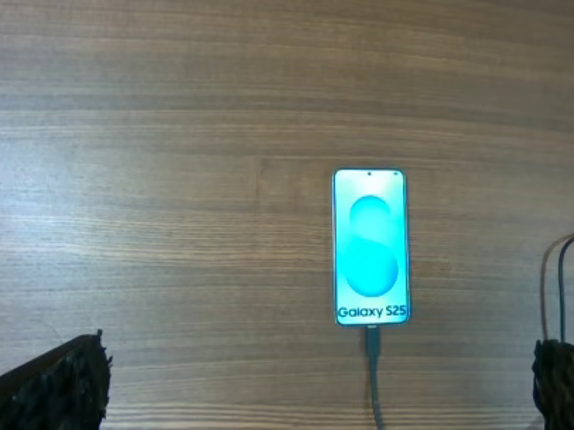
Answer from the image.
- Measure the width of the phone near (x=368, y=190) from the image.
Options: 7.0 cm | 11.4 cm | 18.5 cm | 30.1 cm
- 7.0 cm
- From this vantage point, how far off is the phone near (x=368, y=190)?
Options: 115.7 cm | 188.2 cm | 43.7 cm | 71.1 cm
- 43.7 cm
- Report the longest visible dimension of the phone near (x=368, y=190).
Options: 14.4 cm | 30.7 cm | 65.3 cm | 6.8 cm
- 14.4 cm
